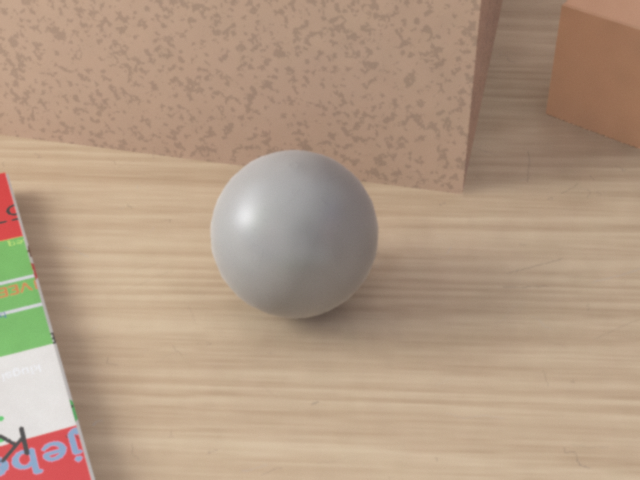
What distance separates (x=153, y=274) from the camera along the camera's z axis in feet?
1.322

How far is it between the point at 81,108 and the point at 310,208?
0.490 ft

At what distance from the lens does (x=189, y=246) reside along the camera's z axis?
0.415 metres

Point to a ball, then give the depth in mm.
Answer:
(294, 234), 347 mm

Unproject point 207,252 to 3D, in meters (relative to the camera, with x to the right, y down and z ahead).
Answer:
(-0.042, 0.005, 0.413)

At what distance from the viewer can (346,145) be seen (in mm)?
438

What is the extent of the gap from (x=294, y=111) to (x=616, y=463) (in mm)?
183

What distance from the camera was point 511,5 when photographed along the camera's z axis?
1.849 feet

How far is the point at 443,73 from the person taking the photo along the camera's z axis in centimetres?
40.8

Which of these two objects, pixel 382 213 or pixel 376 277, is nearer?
pixel 376 277

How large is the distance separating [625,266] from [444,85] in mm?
94

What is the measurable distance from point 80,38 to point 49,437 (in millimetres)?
173

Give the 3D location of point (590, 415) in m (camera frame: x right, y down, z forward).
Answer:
(0.085, 0.055, 0.350)

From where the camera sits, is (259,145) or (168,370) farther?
(259,145)

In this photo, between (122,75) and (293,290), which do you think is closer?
(293,290)

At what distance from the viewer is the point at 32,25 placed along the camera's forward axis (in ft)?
1.427

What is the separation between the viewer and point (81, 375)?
36.4 cm

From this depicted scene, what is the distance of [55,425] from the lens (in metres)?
0.334
